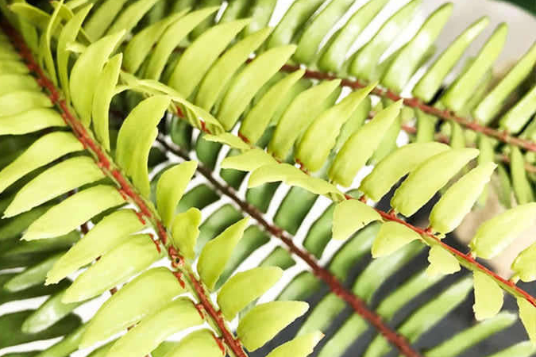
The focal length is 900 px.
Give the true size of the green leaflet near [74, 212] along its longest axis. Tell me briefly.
Looks like 3.8 cm.

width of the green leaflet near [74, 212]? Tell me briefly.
The green leaflet near [74, 212]: about 1.1 cm.

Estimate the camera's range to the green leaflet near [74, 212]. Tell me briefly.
Somewhere near 32.3 cm.

